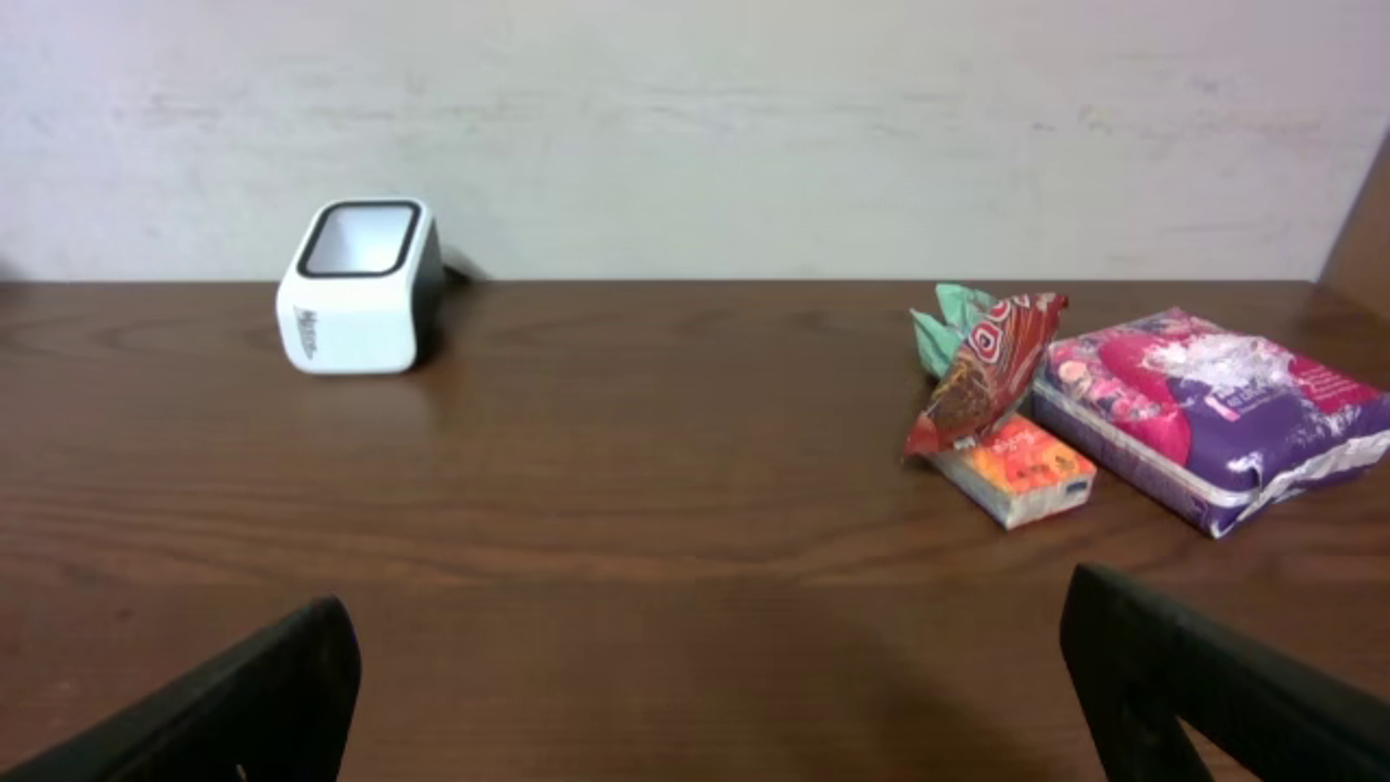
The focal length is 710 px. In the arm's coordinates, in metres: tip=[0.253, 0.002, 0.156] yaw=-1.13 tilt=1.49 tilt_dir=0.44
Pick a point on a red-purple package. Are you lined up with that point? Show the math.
Red-purple package: pixel (1223, 422)
Where the gripper would land if lowered vertically: below the image
Error right in the image ≈ 0.255 m
Error up in the image ≈ 0.220 m
Image right, in the arm's axes = (cos(yaw), sin(yaw)) = (cos(-1.13), sin(-1.13)) = (0.427, -0.904)
Image up, in the arm's axes = (-sin(yaw), cos(yaw)) = (0.904, 0.427)
Move = error right × image right + error up × image up = 0.255 × (0.427, -0.904) + 0.220 × (0.904, 0.427) = (0.308, -0.137) m
Goal = tip + move = (0.253, 0.002) + (0.308, -0.137) = (0.561, -0.135) m
Length of the move = √(0.308² + (-0.137)²) = 0.337 m
Lined up (within 0.02 m)? 0.337 ≥ 0.02, so no
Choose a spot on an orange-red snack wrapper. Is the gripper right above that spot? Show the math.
Orange-red snack wrapper: pixel (982, 387)
Where the gripper would land if lowered vertically: below the image
Error right in the image ≈ 0.154 m
Error up in the image ≈ 0.259 m
Image right, in the arm's axes = (cos(yaw), sin(yaw)) = (cos(-1.13), sin(-1.13)) = (0.427, -0.904)
Image up, in the arm's axes = (-sin(yaw), cos(yaw)) = (0.904, 0.427)
Move = error right × image right + error up × image up = 0.154 × (0.427, -0.904) + 0.259 × (0.904, 0.427) = (0.300, -0.029) m
Goal = tip + move = (0.253, 0.002) + (0.300, -0.029) = (0.553, -0.027) m
Length of the move = √(0.300² + (-0.029)²) = 0.301 m
Lined up (within 0.02 m)? 0.301 ≥ 0.02, so no
